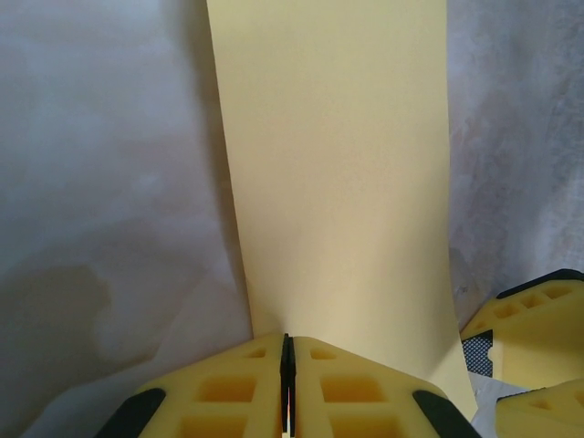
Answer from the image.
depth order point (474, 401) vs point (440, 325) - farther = point (474, 401)
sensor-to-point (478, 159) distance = 15.7 centimetres
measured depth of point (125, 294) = 6.8 centimetres
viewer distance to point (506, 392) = 22.0 centimetres
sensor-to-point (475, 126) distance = 15.2 centimetres
